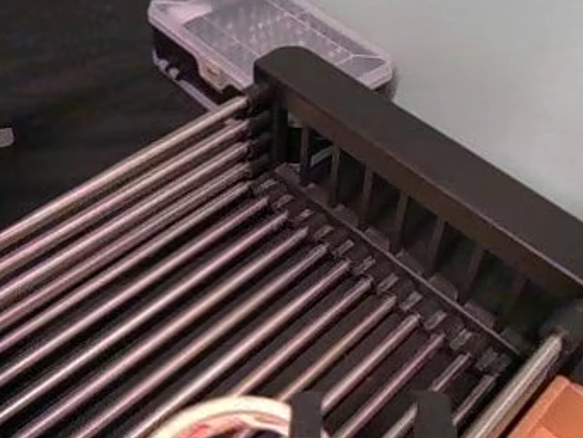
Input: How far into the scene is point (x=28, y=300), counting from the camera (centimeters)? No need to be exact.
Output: That's 32 centimeters.
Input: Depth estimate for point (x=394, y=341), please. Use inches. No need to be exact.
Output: It's about 13 inches away.
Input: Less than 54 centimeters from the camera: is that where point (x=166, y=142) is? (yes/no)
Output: Yes
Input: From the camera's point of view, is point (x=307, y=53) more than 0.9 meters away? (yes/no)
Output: No
